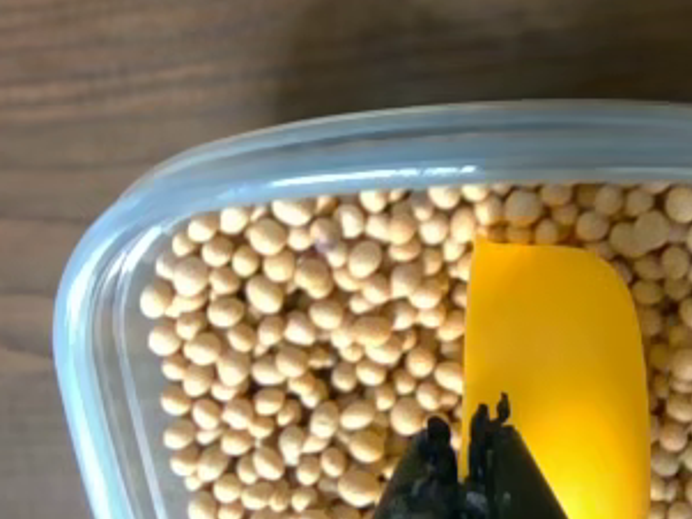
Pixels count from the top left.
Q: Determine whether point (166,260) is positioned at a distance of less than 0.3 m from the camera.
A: yes
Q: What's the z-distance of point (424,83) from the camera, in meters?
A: 0.189 m
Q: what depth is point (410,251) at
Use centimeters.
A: 14.9 cm
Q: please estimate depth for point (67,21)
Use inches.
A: 8.4 in
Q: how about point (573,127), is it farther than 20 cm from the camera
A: no
